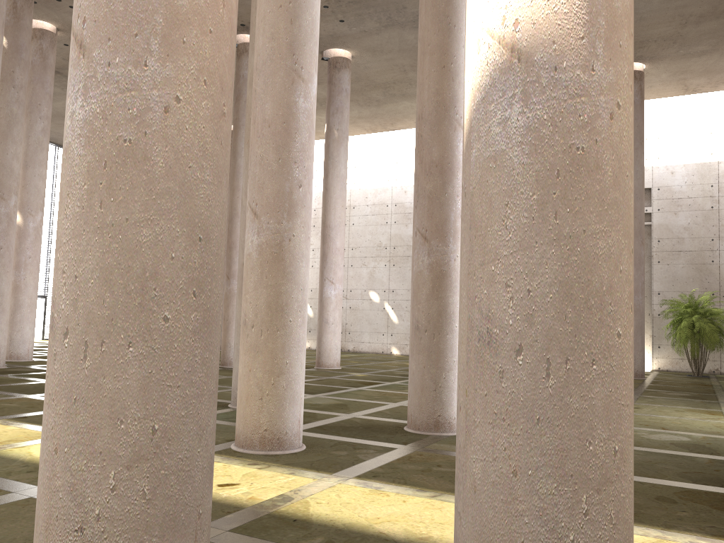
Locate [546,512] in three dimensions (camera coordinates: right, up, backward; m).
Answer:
(0.75, -0.98, -2.56)

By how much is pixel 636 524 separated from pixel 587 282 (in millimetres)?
3329

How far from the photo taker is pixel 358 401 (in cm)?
1203

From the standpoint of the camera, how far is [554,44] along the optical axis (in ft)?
8.90

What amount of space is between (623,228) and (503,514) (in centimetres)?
133

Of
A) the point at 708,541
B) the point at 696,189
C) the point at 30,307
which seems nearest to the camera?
the point at 708,541

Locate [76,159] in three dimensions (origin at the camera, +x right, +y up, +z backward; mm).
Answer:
(-1298, 508, -2845)

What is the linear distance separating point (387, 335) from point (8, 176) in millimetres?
18196

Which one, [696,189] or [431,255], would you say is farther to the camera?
[696,189]

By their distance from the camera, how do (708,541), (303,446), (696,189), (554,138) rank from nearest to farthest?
(554,138) < (708,541) < (303,446) < (696,189)

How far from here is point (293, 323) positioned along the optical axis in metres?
7.35

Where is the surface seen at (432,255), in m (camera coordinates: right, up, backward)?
(1.01, 0.23, -8.96)

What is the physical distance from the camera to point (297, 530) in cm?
457

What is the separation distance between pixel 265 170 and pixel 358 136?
25.5 m

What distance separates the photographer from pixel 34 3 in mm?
18405

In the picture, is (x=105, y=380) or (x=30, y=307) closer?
(x=105, y=380)

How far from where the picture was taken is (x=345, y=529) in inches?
182

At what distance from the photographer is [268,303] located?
726 centimetres

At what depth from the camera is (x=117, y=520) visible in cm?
267

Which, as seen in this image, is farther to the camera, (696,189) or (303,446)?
(696,189)

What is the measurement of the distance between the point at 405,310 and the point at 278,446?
75.5 ft

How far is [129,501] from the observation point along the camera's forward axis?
2688 millimetres

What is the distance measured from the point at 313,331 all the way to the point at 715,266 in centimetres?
1834
